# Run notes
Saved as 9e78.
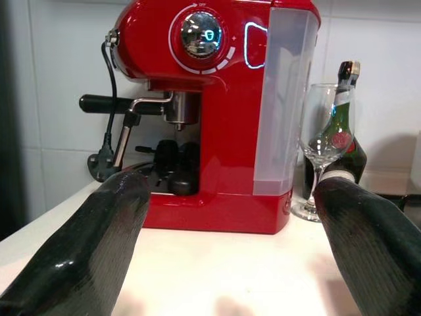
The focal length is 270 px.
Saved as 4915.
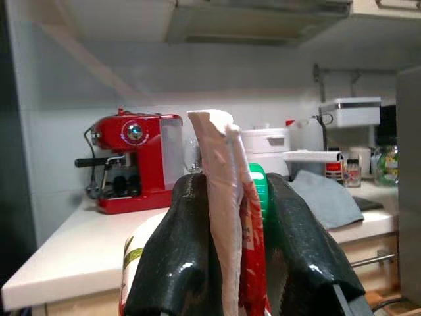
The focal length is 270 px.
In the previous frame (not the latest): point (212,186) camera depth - 0.335 m
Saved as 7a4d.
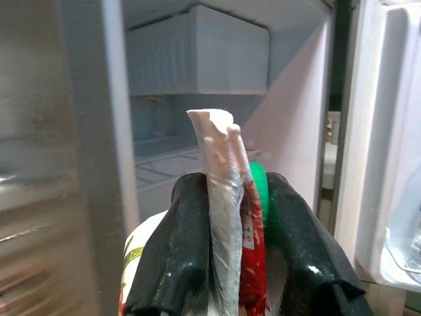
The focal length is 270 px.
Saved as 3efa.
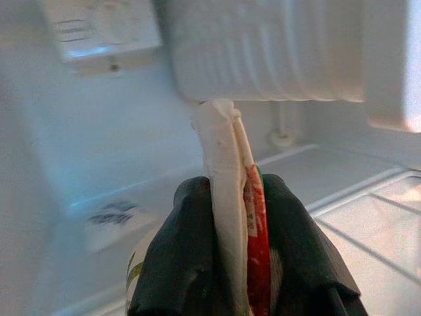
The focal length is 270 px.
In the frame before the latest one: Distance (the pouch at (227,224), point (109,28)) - 0.130 m
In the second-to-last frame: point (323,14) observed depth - 0.404 m
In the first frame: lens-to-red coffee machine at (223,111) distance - 0.313 m
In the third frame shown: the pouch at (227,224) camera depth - 0.064 m
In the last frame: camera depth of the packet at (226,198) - 0.064 m
